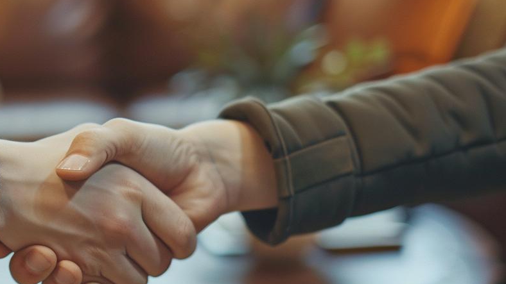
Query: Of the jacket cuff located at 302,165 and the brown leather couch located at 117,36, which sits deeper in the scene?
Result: The brown leather couch is deeper.
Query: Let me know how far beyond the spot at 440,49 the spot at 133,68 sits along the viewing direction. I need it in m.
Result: The spot at 133,68 is farther by 0.43m.
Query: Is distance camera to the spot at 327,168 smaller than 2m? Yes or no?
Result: Yes.
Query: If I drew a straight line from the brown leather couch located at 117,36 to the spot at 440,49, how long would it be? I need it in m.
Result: Just about 0.76m.
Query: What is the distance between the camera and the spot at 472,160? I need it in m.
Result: It's about 1.10m away.
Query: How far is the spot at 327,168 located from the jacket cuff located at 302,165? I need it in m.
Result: Roughly 0.03m in a straight line.
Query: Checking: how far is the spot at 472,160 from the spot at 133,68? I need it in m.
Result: Estimated: 1.28m.
